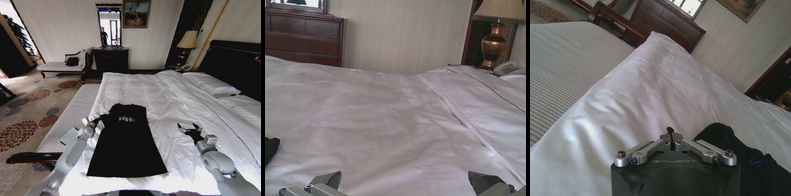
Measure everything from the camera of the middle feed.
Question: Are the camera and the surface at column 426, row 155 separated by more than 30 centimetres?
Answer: yes

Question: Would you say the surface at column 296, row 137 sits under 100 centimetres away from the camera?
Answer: yes

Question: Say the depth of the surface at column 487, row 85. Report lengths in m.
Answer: roughly 1.135 metres

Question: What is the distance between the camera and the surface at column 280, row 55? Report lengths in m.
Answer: roughly 2.957 metres

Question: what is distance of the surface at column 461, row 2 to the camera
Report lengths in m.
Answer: roughly 3.501 metres

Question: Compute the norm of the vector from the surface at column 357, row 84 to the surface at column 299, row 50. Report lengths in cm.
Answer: roughly 206.2 centimetres

